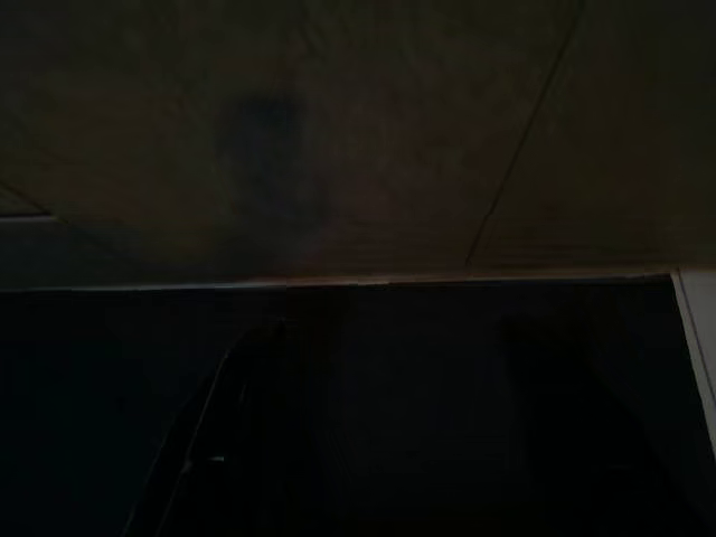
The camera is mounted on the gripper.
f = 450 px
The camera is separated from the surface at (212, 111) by 304 mm.
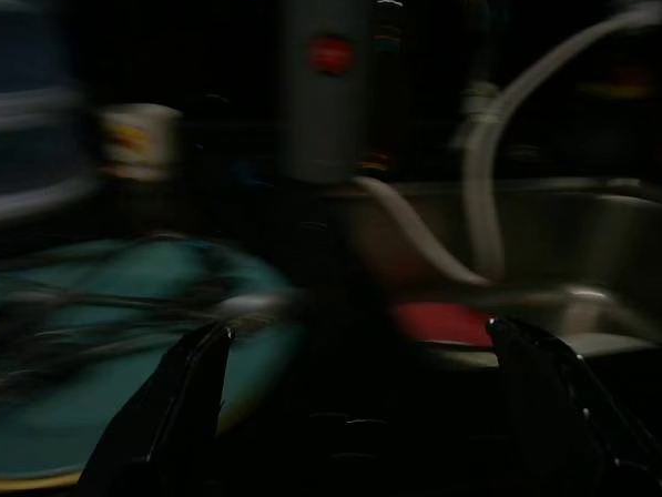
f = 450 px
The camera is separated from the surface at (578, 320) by 729 mm.
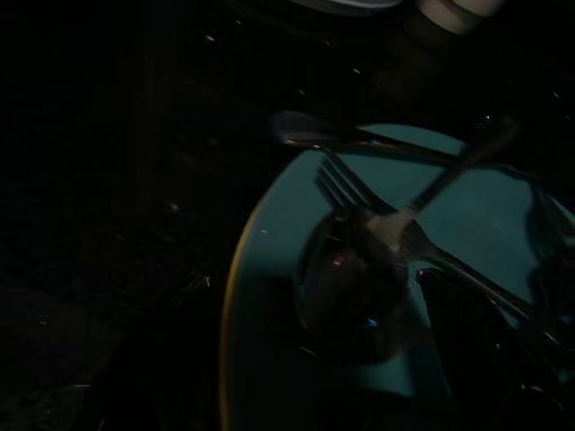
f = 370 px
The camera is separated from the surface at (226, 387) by 85 mm.
